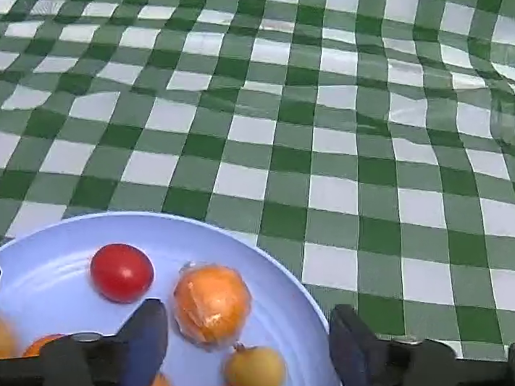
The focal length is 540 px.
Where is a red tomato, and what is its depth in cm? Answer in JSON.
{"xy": [122, 272], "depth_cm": 26.9}
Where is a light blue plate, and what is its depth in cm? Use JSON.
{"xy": [37, 274], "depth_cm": 27.6}
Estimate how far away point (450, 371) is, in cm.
8.5
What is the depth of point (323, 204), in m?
0.35
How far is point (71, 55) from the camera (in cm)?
46.4
